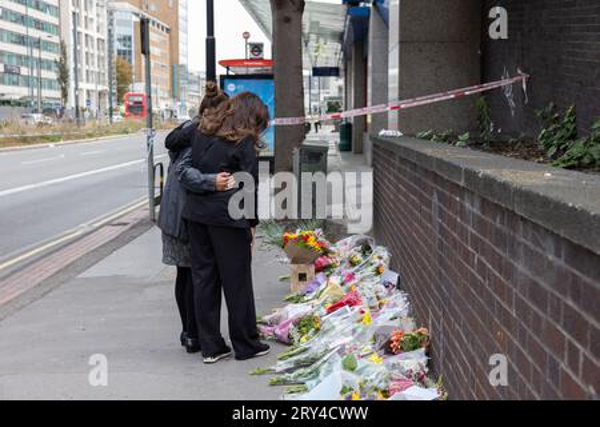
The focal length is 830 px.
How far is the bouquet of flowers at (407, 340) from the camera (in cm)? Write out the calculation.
Edge pixels: (384, 344), (429, 335)
Real size ≈ 28.3 cm
Size in the image = sqrt((429 - 384)^2 + (344 - 335)^2) = 46 px
Distance = focal length * real size / size in the image = 830 * 28.3 / 46 = 510.6 cm
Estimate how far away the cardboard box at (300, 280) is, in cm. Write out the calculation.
Edge pixels: (297, 263), (297, 293)
Real size ≈ 26.2 cm
Size in the image = 293 - 263 = 30 px
Distance = focal length * real size / size in the image = 830 * 26.2 / 30 = 724.9 cm
